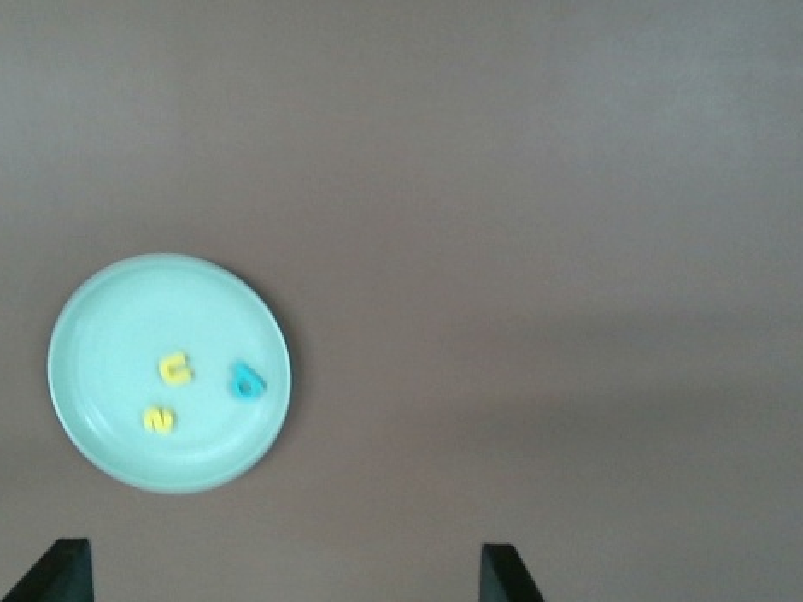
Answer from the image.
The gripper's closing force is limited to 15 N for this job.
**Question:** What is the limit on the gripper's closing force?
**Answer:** 15 N

**Question:** How much approach distance remains between the fingertips and the green plate located at (110, 351)? Tell me briefly.
**Answer:** Around 39.7 centimetres to go.

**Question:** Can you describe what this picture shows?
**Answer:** A light turquoise plate holding two yellow letters and one blue letter sits on a plain grey-brown surface, with two dark gripper tips at the bottom edge.

**Question:** The gripper needs to line up with the green plate located at (110, 351); what side-to-side move does that take? Tell me briefly.
**Answer:** 17.6 centimetres to the left, approximately.

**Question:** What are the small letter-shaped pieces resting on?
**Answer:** The letter-shaped pieces are on a round plate.

